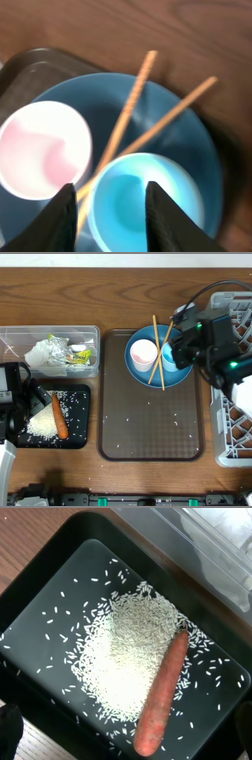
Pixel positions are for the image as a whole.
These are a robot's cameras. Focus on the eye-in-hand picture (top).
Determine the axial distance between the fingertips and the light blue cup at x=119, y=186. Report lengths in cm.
Roughly 12.1 cm
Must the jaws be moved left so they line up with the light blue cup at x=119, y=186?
No
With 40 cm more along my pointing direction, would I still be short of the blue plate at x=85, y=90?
No
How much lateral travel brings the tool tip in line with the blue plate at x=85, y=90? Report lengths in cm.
Left by 2.2 cm
